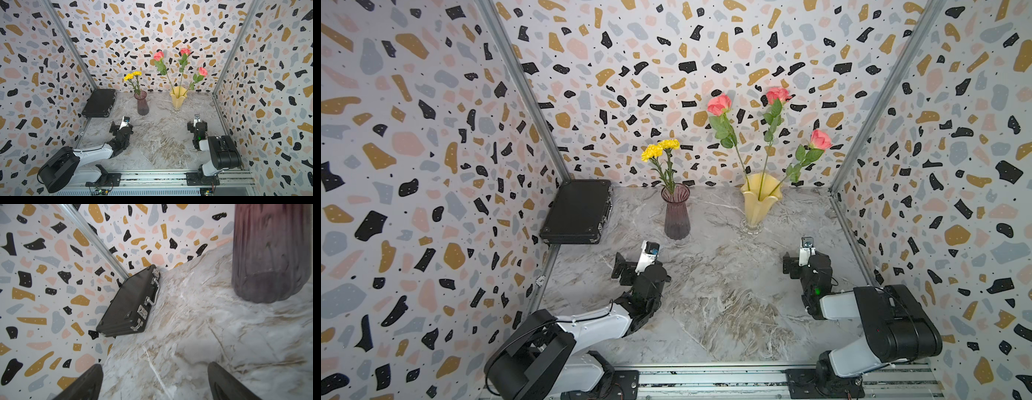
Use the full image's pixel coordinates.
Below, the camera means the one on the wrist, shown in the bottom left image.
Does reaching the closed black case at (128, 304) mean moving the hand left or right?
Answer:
Left.
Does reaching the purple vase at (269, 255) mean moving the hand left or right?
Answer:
Right.
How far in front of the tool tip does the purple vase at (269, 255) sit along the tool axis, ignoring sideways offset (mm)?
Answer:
106 mm.
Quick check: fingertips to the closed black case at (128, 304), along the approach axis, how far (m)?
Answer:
0.282 m.
